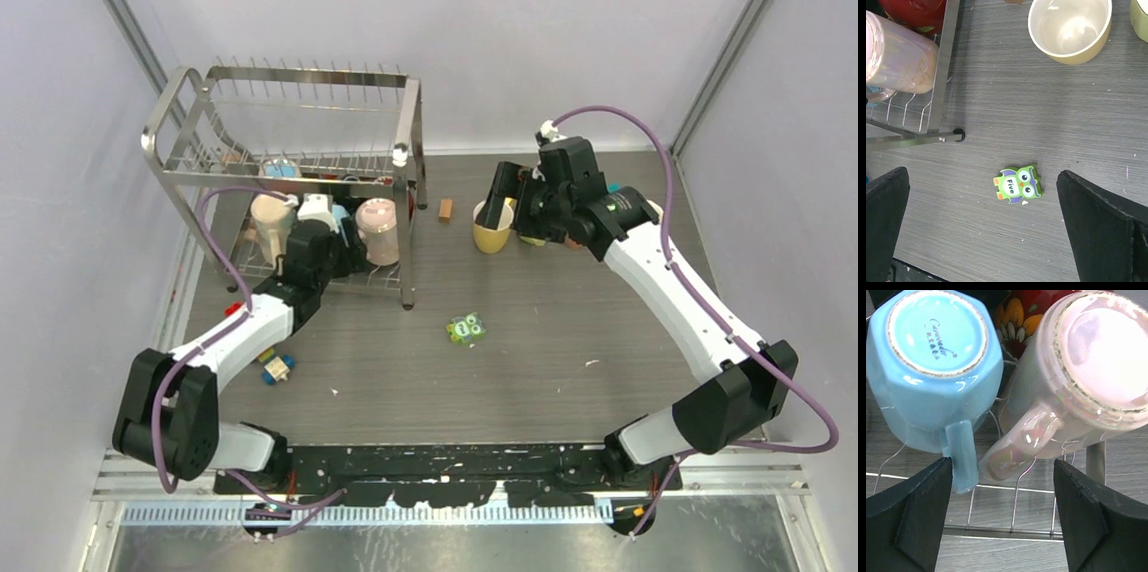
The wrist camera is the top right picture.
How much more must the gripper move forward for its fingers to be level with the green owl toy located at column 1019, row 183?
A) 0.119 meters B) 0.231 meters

A)

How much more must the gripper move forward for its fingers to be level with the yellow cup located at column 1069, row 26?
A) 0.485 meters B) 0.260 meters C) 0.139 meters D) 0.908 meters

B)

